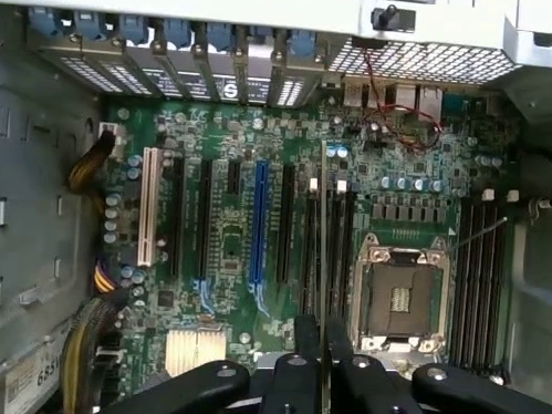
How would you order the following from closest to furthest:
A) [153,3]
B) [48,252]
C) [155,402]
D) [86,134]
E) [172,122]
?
[155,402] → [153,3] → [48,252] → [86,134] → [172,122]

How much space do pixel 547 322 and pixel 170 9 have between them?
12.77 inches

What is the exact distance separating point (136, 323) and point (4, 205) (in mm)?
154

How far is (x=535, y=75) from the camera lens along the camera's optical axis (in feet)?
0.76

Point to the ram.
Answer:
(323,223)

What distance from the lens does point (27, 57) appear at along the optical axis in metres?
0.22

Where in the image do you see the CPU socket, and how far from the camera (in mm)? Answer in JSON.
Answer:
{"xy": [401, 298], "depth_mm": 344}

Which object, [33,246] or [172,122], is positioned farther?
[172,122]

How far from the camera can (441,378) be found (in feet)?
0.33

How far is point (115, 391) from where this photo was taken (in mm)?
331

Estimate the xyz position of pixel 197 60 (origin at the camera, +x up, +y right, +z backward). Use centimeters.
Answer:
(7.7, -4.1, -22.8)

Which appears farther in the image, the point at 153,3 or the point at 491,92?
the point at 491,92

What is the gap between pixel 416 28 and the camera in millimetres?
186

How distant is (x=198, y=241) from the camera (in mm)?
328

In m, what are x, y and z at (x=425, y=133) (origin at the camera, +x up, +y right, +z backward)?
(0.058, 0.117, -0.338)

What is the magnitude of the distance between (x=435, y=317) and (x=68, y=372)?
0.27 metres

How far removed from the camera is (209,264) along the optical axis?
13.12 inches

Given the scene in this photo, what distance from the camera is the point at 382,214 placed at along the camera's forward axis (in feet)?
1.11

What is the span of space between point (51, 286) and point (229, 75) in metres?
0.17
